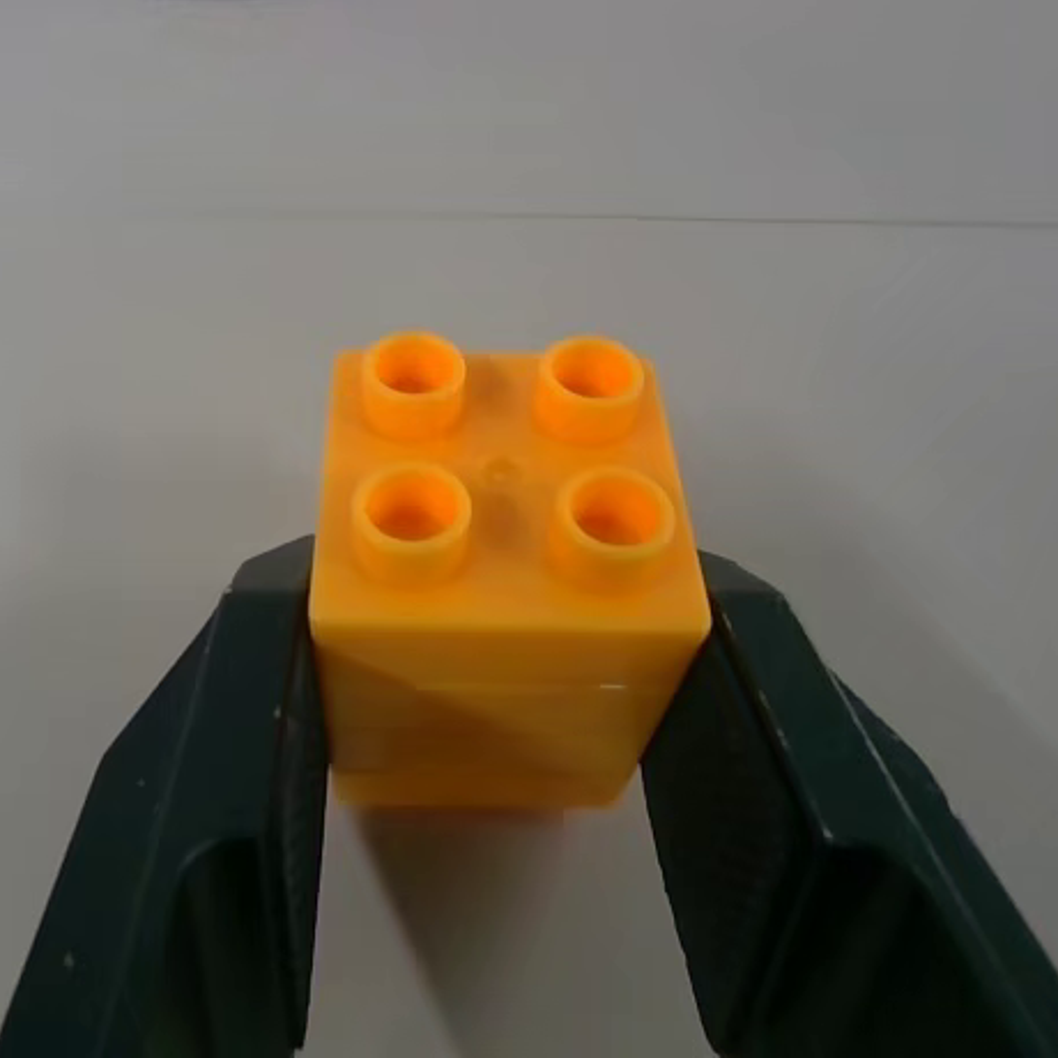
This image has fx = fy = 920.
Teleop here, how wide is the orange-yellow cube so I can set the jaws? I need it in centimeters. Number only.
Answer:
3.1
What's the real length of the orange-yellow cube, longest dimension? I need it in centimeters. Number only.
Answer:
4.4
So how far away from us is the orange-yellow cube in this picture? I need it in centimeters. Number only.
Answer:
7.3
